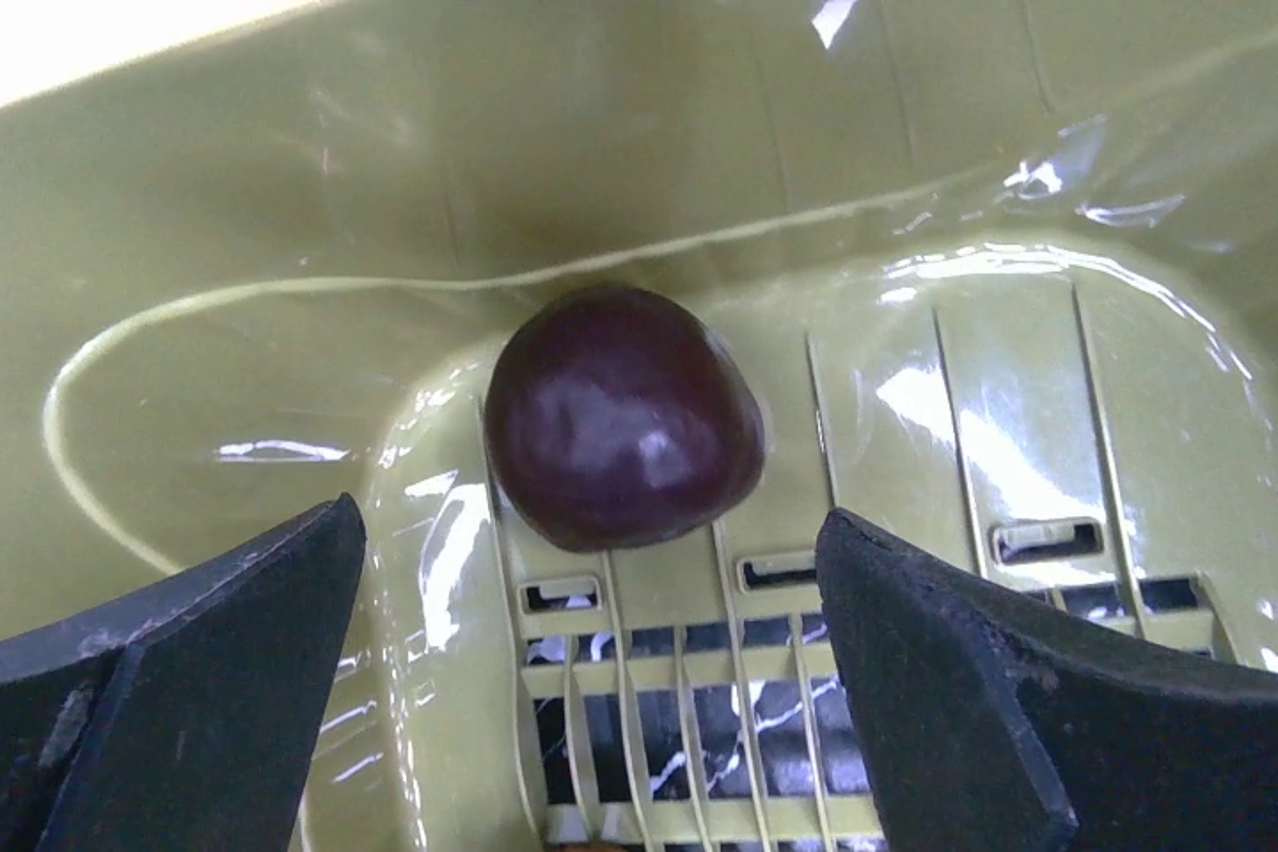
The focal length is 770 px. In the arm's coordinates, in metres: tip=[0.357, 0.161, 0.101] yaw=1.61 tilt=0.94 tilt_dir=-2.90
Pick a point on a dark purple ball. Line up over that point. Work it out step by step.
Dark purple ball: at (622, 412)
Where the gripper would land: (603, 524)
Offset right in the image ≈ 0.006 m
Offset up in the image ≈ 0.023 m
Image right, in the arm's axes = (cos(yaw), sin(yaw)) = (cos(1.61), sin(1.61)) = (-0.039, 0.999)
Image up, in the arm's axes = (-sin(yaw), cos(yaw)) = (-0.999, -0.039)
Move = offset right · image right + offset up · image up = 0.006 · (-0.039, 0.999) + 0.023 · (-0.999, -0.039) = (-0.023, 0.005) m
Target = tip + move = (0.357, 0.161) + (-0.023, 0.005) = (0.334, 0.166) m
Length of the move = √((-0.023)² + 0.005²) = 0.024 m
Already lined up (within 0.02 m)? 0.024 ≥ 0.02, so no
